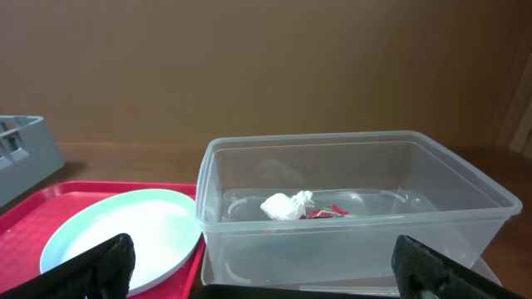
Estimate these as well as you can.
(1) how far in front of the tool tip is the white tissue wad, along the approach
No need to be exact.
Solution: 22 centimetres.
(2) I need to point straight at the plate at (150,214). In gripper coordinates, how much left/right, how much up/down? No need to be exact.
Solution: Left 16 centimetres; down 18 centimetres.
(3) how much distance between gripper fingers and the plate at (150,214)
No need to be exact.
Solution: 34 centimetres.
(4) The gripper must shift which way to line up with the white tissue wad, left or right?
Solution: Right.
